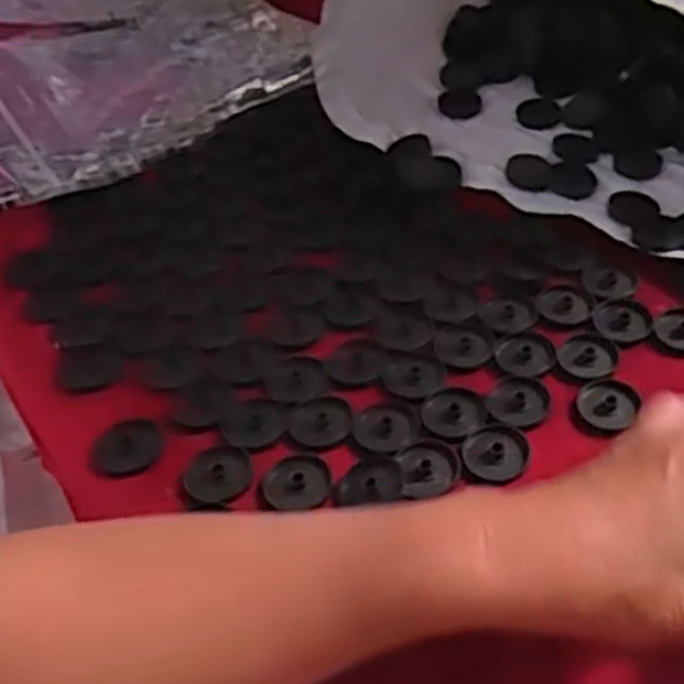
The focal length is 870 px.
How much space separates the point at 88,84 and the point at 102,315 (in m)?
0.215

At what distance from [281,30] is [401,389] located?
39.1cm

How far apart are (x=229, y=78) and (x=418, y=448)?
0.367m

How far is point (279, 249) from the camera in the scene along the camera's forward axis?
1.841 ft

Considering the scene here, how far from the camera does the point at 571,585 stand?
0.911 ft

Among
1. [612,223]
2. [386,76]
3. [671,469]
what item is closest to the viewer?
[671,469]

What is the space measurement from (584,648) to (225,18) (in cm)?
57.4

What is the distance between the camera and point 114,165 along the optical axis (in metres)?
0.622

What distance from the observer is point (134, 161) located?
61.9cm

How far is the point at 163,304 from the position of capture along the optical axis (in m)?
0.537

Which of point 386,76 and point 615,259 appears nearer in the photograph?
point 615,259

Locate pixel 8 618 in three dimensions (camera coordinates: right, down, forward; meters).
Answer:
(-0.110, 0.093, 0.311)

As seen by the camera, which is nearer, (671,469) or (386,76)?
(671,469)

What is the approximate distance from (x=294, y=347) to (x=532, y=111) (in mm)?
269

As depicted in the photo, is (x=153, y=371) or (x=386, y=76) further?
(x=386, y=76)

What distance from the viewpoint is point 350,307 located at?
1.670ft

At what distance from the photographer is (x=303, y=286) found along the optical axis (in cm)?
53.2

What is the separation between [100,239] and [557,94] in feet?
1.104

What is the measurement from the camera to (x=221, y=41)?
0.721 meters

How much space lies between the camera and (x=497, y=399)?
0.447 meters

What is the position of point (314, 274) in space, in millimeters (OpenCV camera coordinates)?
(-15, -41, 538)

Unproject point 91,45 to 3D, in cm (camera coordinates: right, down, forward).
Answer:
(-18.1, -21.9, 67.8)

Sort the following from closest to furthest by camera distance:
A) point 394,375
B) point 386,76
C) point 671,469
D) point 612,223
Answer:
point 671,469 → point 394,375 → point 612,223 → point 386,76
